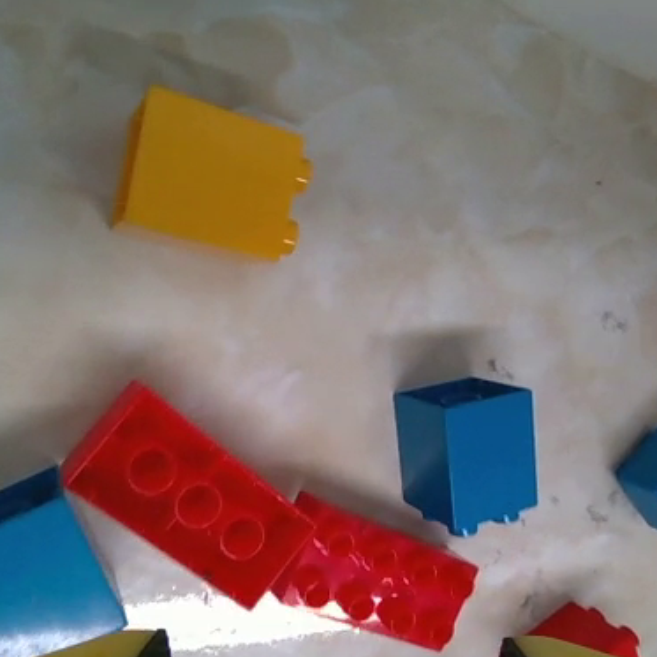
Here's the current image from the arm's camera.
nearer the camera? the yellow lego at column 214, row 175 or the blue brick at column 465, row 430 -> the yellow lego
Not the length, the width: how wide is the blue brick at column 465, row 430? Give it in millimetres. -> 43 mm
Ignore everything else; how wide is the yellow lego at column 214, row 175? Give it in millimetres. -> 41 mm
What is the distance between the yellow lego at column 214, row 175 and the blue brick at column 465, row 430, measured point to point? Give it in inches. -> 3.9 in
